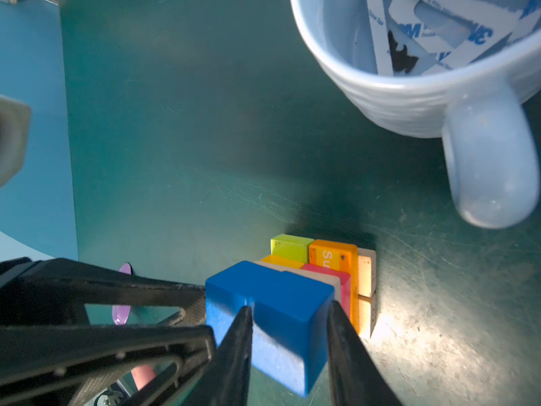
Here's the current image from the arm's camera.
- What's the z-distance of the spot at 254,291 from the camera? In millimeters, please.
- 107 millimeters or so.
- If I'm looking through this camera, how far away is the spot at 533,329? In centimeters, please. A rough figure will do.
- Looks like 11 centimeters.
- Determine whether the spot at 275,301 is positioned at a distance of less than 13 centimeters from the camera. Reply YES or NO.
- YES
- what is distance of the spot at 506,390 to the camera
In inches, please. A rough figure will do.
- About 5 inches from the camera.
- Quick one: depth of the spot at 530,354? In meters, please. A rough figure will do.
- The camera is 0.11 meters from the spot at 530,354.
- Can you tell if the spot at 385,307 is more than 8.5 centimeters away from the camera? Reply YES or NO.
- YES
